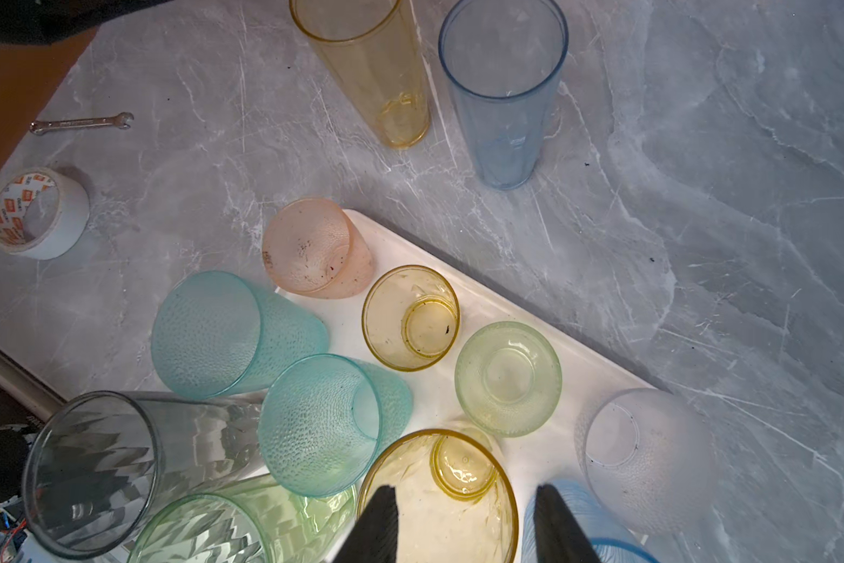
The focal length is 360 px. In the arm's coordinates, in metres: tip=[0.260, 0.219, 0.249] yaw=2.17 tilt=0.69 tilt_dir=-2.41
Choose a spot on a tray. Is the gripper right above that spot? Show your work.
Tray: pixel (540, 456)
Where the gripper would land: (494, 429)
Error right in the image: about 0.034 m
Error up in the image: about -0.030 m
Image right, in the arm's axes = (cos(yaw), sin(yaw)) = (cos(2.17), sin(2.17)) = (-0.564, 0.826)
Image up, in the arm's axes = (-sin(yaw), cos(yaw)) = (-0.826, -0.564)
Move = error right * image right + error up * image up = 0.034 * (-0.564, 0.826) + (-0.030) * (-0.826, -0.564) = (0.006, 0.045) m
New position = tip + move = (0.260, 0.219) + (0.006, 0.045) = (0.266, 0.264) m
Distance to move = sqrt(0.006^2 + 0.045^2) = 0.045 m
Lined up (within 0.02 m)? 0.045 >= 0.02, so no
